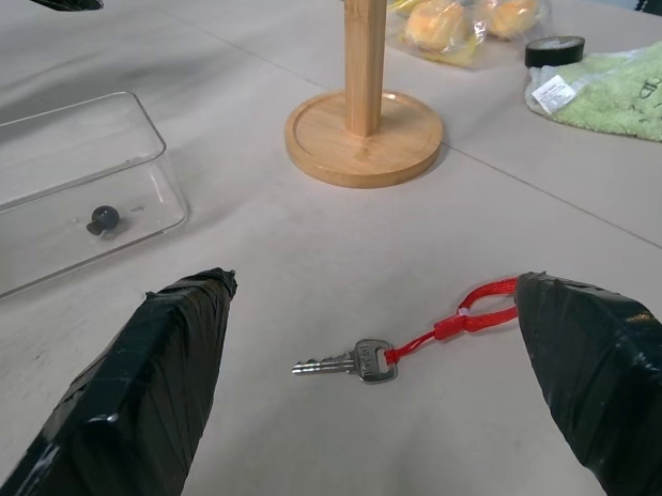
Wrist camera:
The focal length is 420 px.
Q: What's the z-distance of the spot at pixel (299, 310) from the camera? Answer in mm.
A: 235 mm
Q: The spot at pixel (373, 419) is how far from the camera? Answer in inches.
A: 7.5 in
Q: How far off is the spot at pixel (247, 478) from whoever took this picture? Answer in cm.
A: 17.3 cm
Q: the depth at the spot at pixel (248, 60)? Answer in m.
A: 0.471 m
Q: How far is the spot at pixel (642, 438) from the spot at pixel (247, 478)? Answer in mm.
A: 154 mm
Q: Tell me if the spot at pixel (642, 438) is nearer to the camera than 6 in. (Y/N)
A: Y
